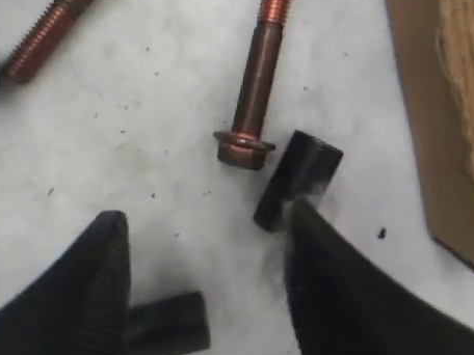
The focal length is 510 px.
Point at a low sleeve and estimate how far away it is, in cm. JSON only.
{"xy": [167, 330], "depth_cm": 17.4}
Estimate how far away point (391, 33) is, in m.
0.19
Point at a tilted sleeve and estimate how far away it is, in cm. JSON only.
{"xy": [296, 179], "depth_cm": 17.5}
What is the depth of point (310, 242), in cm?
9.9
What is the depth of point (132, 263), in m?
0.18
